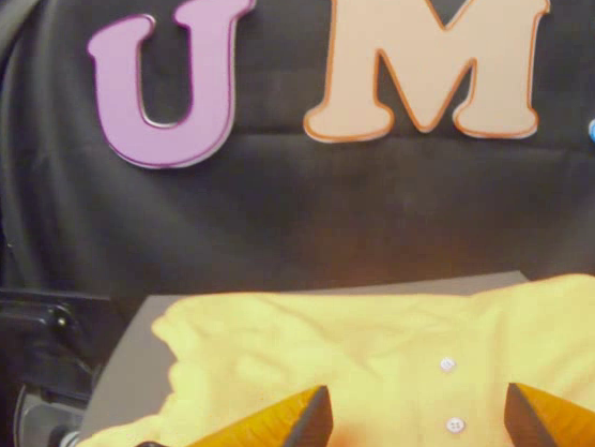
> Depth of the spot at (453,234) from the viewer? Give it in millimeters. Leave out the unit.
563
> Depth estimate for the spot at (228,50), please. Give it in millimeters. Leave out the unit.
452
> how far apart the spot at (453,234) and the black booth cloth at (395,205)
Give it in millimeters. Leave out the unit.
126
